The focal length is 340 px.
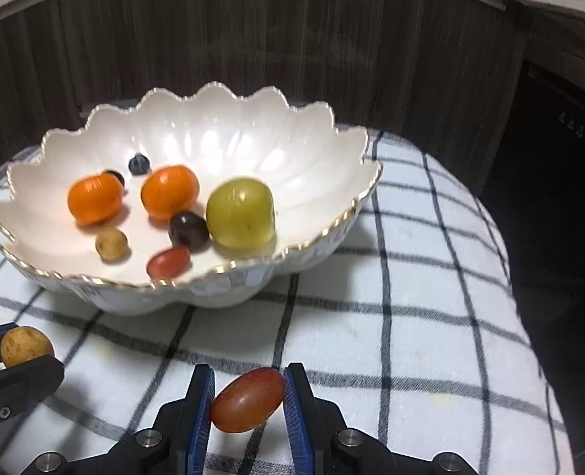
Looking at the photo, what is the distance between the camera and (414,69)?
60.3cm

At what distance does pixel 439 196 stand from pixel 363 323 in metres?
0.185

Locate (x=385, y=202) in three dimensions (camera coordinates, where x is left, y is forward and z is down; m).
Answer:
(-0.085, 0.303, -0.033)

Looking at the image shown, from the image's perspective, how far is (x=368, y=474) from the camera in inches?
2.36

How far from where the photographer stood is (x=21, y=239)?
0.539 ft

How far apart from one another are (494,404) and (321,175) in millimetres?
210

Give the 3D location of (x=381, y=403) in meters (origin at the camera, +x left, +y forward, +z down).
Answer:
(-0.048, 0.156, 0.083)

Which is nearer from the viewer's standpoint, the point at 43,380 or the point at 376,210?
the point at 43,380

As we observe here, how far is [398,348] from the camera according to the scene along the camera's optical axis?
183 millimetres

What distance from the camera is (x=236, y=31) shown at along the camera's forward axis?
23.07 inches

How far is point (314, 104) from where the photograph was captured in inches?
12.10

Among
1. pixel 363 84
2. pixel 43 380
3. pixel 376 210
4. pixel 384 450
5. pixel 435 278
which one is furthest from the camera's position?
pixel 363 84

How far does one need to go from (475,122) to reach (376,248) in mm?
593

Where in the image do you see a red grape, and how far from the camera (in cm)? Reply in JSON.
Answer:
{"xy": [247, 400], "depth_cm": 10.2}

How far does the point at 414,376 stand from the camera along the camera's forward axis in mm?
168

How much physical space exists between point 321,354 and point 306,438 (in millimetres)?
106

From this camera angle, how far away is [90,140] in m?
0.283

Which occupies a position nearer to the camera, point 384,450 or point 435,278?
point 384,450
